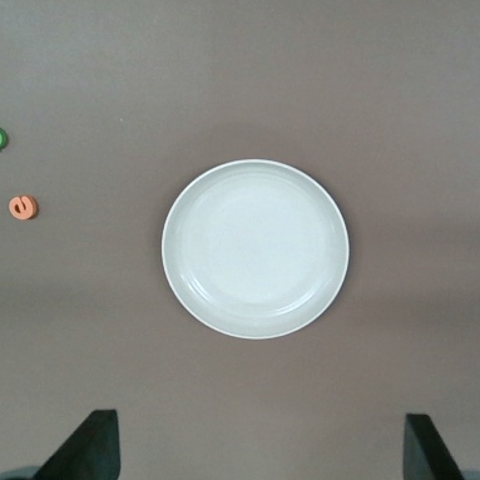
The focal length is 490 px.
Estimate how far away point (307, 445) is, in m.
0.605
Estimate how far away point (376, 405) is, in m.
0.590
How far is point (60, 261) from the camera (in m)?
0.542
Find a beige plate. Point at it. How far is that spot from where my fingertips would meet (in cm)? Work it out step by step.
Where the fingertips would meet: at (265, 424), depth ≈ 16.4 cm
Beige plate: at (256, 248), depth ≈ 53.6 cm
Ahead = object depth − fingertip depth = 53.6 − 16.4 = 37.2 cm
Right of the fingertips ≈ -3.5 cm
Down from the fingertips ≈ -5.9 cm
Total distance = √(ahead² + right² + down²) = √(37.2² + (-3.5)² + (-5.9)²) = 37.8 cm
